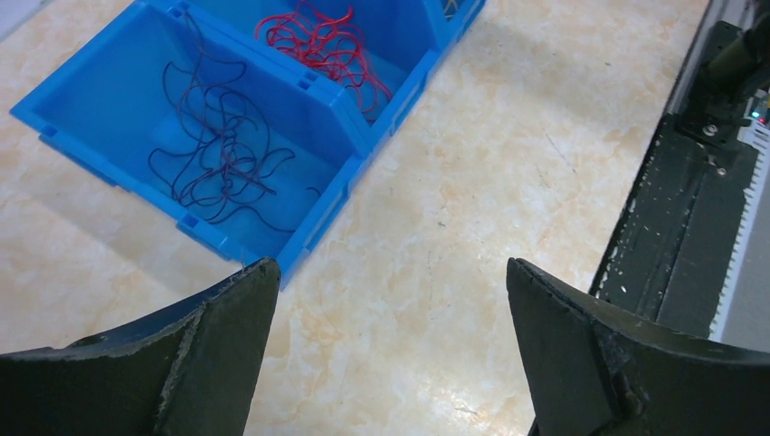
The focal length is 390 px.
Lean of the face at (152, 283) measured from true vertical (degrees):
90°
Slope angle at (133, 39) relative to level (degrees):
89°
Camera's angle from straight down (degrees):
19°
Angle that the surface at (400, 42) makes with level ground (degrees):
87°
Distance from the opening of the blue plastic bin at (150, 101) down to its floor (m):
0.105 metres
